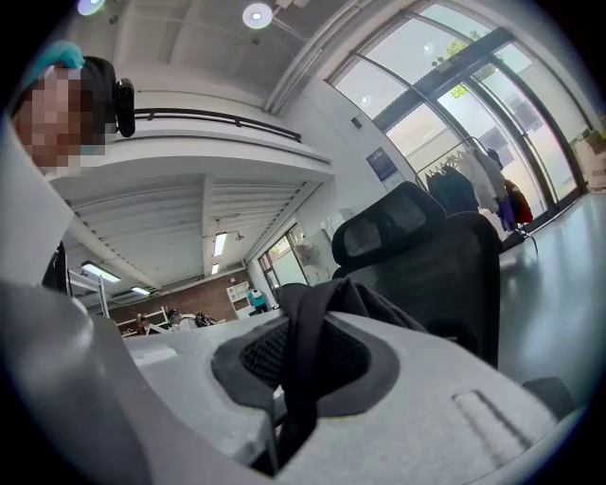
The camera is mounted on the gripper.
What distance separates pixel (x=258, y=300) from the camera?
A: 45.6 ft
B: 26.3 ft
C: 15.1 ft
C

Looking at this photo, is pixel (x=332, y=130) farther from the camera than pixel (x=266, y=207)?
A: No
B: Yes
A

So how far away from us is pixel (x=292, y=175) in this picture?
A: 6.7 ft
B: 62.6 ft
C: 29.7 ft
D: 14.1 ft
A

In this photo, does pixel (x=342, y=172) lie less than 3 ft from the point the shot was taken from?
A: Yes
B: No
B

